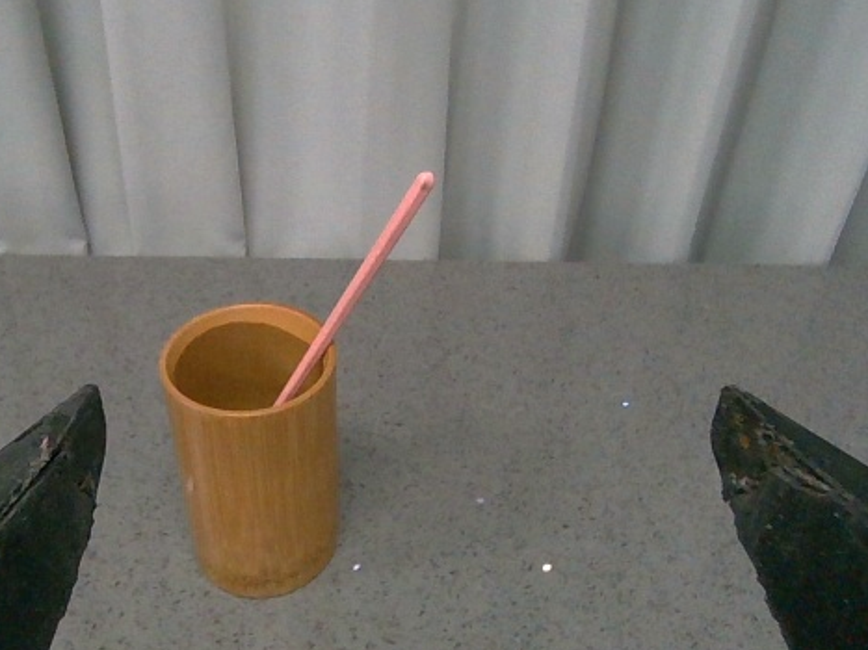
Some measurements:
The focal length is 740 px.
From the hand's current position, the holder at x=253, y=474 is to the left.
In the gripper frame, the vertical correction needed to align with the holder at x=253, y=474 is 18 centimetres down.
